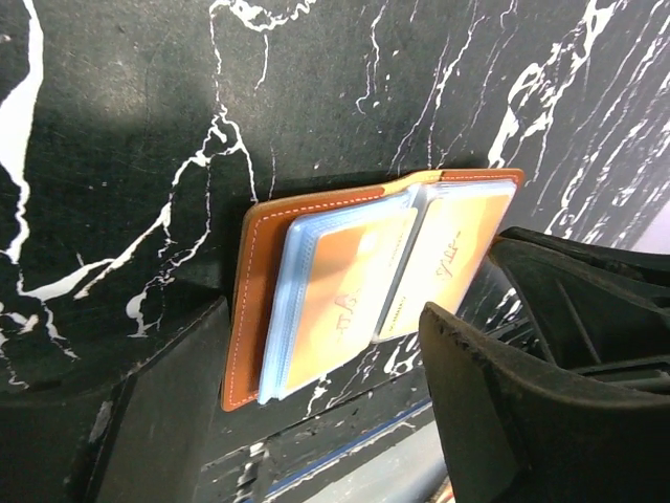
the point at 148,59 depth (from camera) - 0.09 m
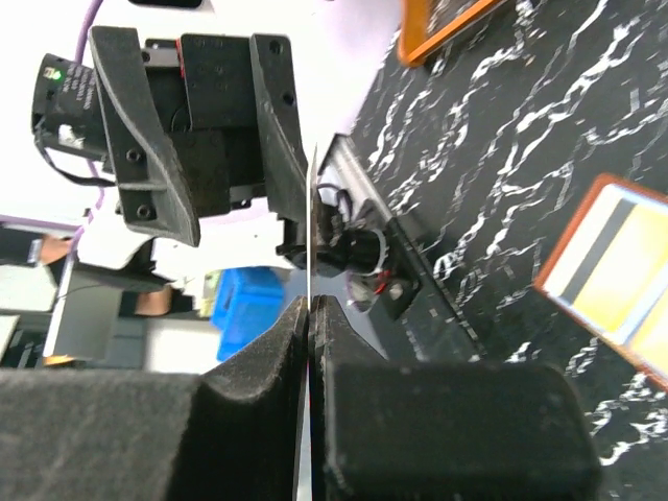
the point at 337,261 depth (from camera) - 0.51 m
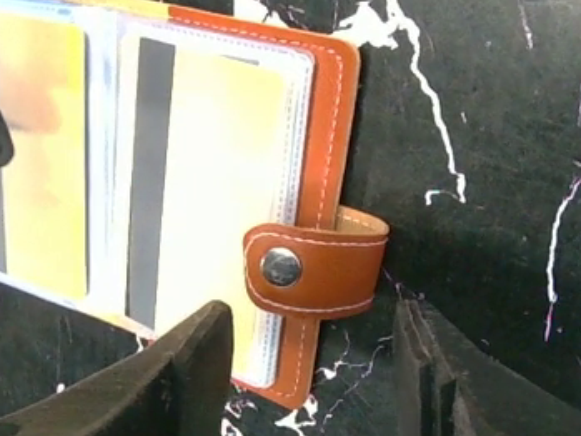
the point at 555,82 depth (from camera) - 0.14 m
